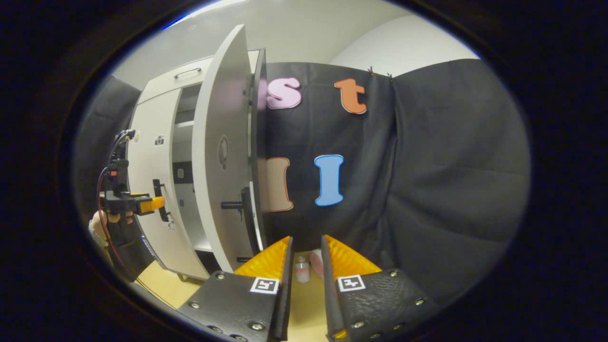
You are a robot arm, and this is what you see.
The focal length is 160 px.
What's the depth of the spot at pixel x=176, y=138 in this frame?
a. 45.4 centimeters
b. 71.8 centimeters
a
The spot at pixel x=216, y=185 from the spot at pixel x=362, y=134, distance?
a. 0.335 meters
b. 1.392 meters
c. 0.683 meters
c
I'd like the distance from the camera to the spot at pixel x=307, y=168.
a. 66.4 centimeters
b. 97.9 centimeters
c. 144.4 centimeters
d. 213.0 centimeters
a
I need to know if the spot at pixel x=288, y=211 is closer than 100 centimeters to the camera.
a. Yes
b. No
a
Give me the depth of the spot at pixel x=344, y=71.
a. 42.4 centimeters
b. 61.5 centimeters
b
